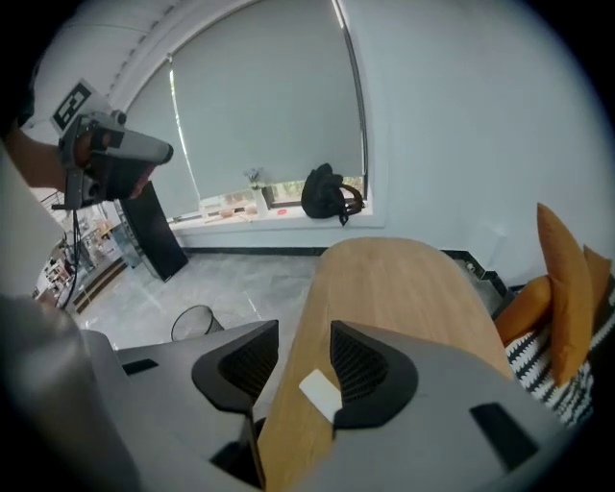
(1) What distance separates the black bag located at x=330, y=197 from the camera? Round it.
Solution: 0.92 m
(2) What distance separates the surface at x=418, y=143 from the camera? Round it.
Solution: 0.65 m
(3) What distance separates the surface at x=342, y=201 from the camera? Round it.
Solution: 0.96 m
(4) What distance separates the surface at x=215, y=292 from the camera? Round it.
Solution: 1.07 m
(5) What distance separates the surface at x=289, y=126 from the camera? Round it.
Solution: 0.96 m
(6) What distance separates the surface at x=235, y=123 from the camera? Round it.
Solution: 0.98 m
